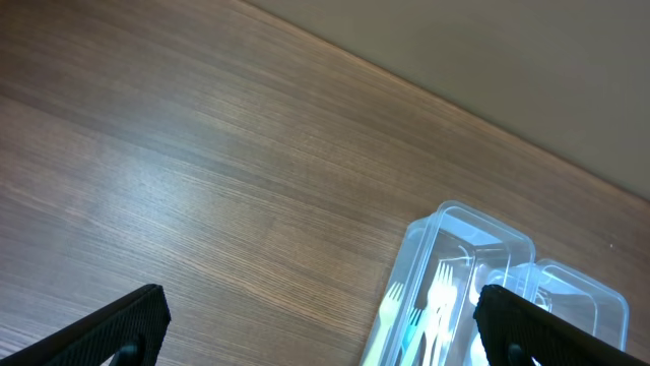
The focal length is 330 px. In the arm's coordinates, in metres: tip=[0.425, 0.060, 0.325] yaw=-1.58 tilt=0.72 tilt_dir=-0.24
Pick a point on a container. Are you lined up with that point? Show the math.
Container: pixel (459, 243)
Spot straight below the gripper: (272, 273)
Offset right in the picture ~ 0.263 m
Offset up in the picture ~ 0.041 m
Picture right, in the arm's axes = (cos(yaw), sin(yaw)) = (cos(-1.58), sin(-1.58)) = (-0.009, -1.000)
Picture up, in the arm's axes = (-sin(yaw), cos(yaw)) = (1.000, -0.009)
Move = offset right * picture right + offset up * picture up = 0.263 * (-0.009, -1.000) + 0.041 * (1.000, -0.009) = (0.039, -0.263) m
Target = tip + move = (0.425, 0.060) + (0.039, -0.263) = (0.464, -0.203) m
Length of the move = sqrt(0.039**2 + (-0.263)**2) = 0.266 m
Lined up (within 0.02 m)? 0.266 >= 0.02, so no
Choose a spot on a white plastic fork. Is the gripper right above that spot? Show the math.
White plastic fork: pixel (389, 304)
Spot straight below the gripper: (272, 273)
Offset right in the picture ~ 0.152 m
Offset up in the picture ~ -0.039 m
Picture right, in the arm's axes = (cos(yaw), sin(yaw)) = (cos(-1.58), sin(-1.58)) = (-0.009, -1.000)
Picture up, in the arm's axes = (-sin(yaw), cos(yaw)) = (1.000, -0.009)
Move = offset right * picture right + offset up * picture up = 0.152 * (-0.009, -1.000) + (-0.039) * (1.000, -0.009) = (-0.040, -0.152) m
Target = tip + move = (0.425, 0.060) + (-0.040, -0.152) = (0.385, -0.092) m
Length of the move = sqrt((-0.040)**2 + (-0.152)**2) = 0.157 m
Lined up (within 0.02 m)? 0.157 >= 0.02, so no
